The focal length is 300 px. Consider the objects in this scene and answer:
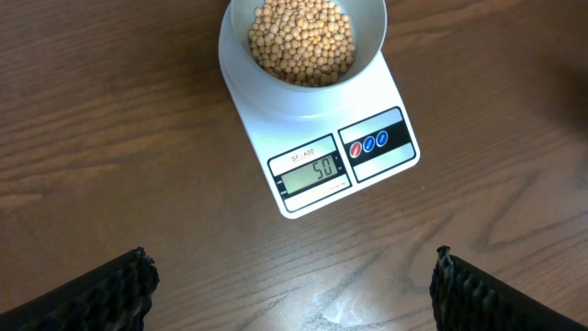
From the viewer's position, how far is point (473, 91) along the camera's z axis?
1.074 ft

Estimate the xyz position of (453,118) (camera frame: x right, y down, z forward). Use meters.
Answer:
(0.170, -0.052, 0.323)

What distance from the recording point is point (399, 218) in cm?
30.9

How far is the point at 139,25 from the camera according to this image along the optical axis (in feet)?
0.964

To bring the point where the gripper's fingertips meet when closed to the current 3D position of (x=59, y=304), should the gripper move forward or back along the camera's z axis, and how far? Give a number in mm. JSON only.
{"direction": "back", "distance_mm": 34}

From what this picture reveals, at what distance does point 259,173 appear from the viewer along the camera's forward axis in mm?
297

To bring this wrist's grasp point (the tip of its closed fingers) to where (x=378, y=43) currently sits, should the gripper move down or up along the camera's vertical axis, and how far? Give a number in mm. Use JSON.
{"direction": "up", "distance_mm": 128}

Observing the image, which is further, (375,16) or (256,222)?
(256,222)

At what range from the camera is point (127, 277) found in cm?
8.4

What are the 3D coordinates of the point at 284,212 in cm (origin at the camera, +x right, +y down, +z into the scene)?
(-1.2, 4.4, 28.1)

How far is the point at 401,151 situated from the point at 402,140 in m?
0.011

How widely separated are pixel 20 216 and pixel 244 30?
0.868ft

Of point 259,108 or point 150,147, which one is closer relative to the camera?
point 259,108

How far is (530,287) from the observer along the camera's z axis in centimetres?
31.9

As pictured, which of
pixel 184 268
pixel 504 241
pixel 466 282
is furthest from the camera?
pixel 504 241

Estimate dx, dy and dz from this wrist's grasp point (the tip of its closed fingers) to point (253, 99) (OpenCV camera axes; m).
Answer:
(-0.037, -0.092, 0.166)

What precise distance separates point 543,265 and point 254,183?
0.325m

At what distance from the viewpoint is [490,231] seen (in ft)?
1.046

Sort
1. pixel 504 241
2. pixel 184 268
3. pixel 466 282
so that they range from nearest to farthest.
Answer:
1. pixel 466 282
2. pixel 184 268
3. pixel 504 241

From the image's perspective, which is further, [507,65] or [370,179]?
[507,65]

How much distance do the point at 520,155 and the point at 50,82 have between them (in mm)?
490

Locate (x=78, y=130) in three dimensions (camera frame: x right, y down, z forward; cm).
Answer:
(-20.8, -3.4, 28.1)

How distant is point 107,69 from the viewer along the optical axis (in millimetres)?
288

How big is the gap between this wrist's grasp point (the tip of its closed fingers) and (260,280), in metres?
0.213

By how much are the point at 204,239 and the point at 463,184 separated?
0.275 metres

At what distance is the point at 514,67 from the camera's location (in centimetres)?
33.5

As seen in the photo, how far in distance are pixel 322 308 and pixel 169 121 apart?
0.778ft
